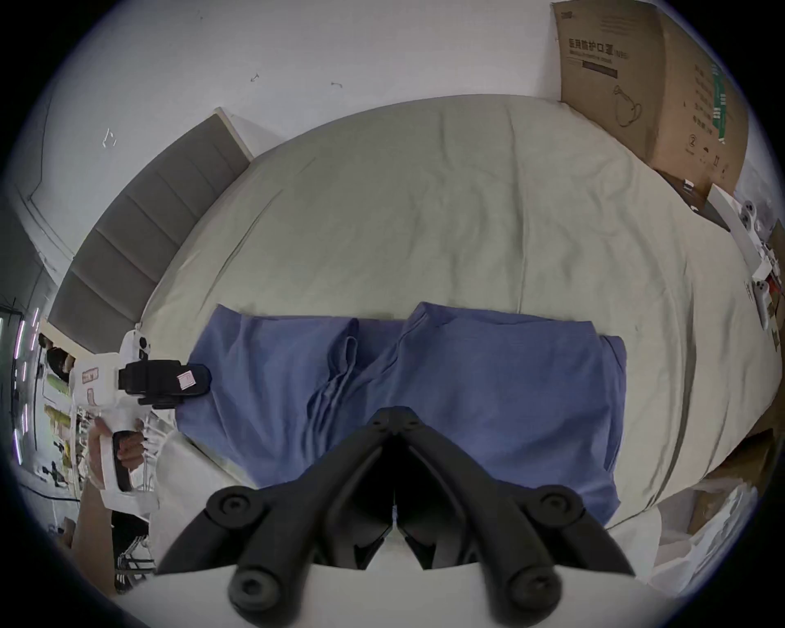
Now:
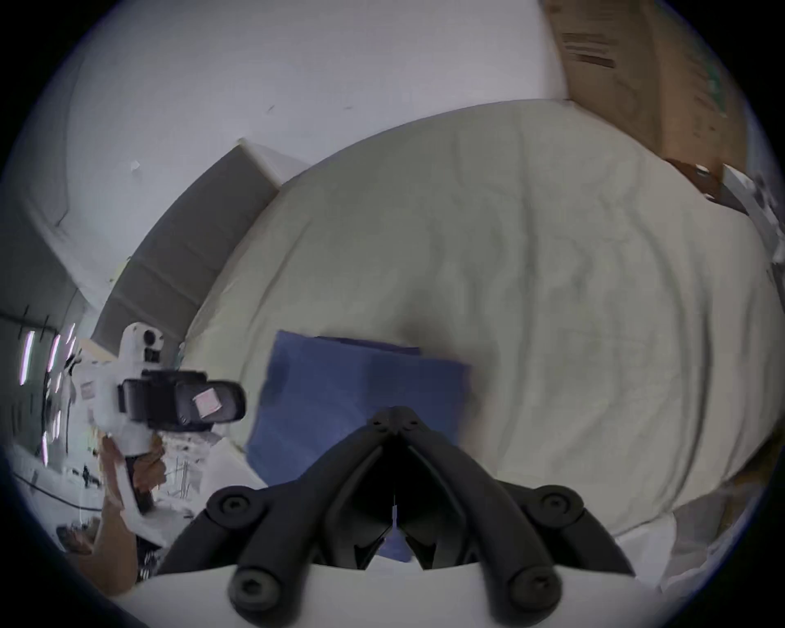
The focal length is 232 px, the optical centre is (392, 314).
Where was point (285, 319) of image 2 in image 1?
[240, 297]
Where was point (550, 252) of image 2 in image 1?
[537, 235]
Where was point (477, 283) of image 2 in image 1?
[458, 260]
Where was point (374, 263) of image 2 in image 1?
[344, 234]
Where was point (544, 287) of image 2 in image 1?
[531, 268]
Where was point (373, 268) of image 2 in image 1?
[342, 239]
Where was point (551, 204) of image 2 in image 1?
[538, 190]
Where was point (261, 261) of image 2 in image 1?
[223, 234]
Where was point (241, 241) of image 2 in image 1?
[205, 214]
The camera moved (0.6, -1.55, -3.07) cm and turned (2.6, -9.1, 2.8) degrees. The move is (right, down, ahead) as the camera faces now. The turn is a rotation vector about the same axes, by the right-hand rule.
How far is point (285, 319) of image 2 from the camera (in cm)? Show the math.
Match in image 1: (240, 297)
Lens distortion: too large to triangulate
Depth ~ 36.5 cm
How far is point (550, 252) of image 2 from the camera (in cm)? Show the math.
Match in image 1: (537, 235)
Lens distortion: too large to triangulate
Depth ~ 22.5 cm
